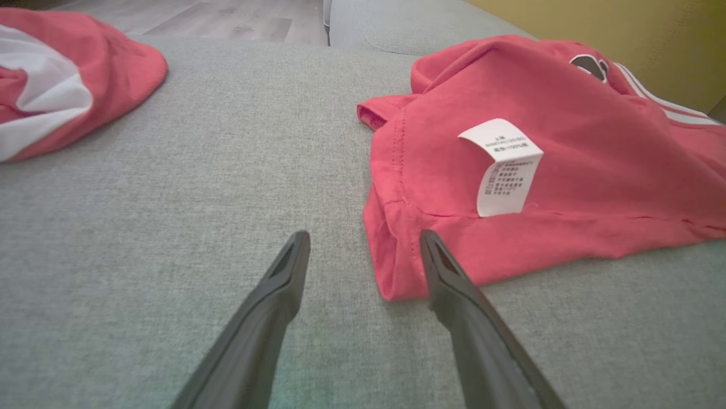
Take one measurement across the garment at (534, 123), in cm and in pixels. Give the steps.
Actual size ≈ 11.9 cm
Opposite edges: (518, 37), (562, 262)
Apparent size = √((562 − 518)² + (262 − 37)²) = 229 px
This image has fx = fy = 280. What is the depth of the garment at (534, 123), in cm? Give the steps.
Depth = focal length × actual size / apparent size = 280 × 11.9 / 229 = 14.6 cm
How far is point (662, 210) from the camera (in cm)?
15.5
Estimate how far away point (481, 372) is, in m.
0.061
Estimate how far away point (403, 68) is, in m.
0.285
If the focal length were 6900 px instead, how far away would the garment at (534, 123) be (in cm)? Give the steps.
Depth = focal length × actual size / apparent size = 6900 × 11.9 / 229 = 358.6 cm
